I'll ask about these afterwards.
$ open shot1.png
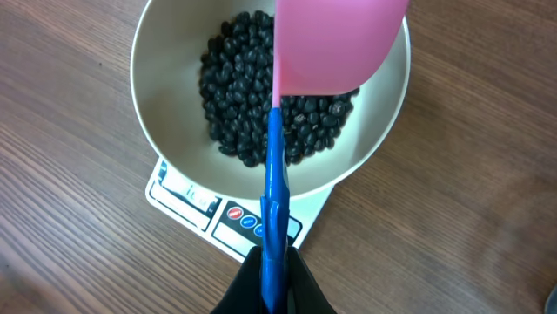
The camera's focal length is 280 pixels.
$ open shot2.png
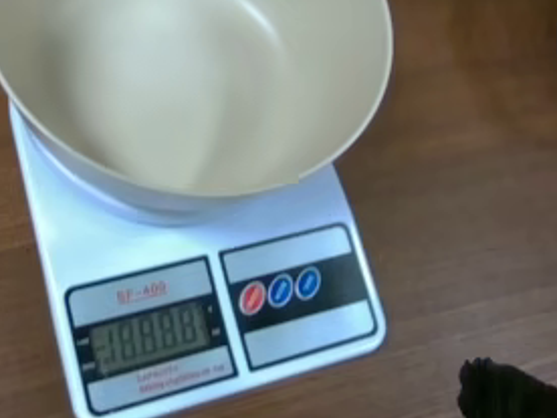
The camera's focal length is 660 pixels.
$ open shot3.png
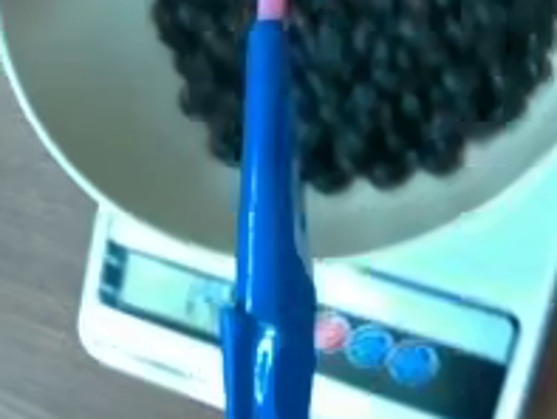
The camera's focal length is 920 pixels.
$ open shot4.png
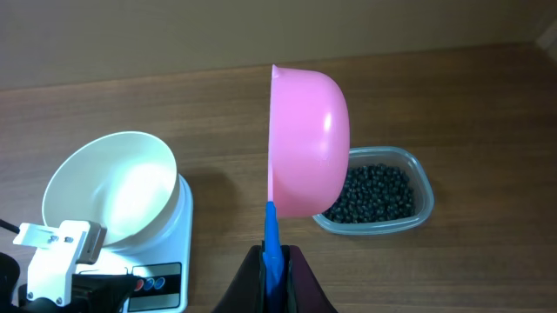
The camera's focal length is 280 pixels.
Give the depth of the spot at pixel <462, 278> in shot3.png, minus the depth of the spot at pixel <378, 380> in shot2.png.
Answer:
-59 millimetres.
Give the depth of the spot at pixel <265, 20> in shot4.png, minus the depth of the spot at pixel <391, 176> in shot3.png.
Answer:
284 millimetres.
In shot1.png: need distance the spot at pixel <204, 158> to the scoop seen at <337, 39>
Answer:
136 millimetres.
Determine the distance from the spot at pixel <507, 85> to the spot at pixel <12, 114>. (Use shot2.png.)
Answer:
297 millimetres.
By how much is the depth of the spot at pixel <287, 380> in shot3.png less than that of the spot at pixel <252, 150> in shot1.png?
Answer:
151 millimetres.
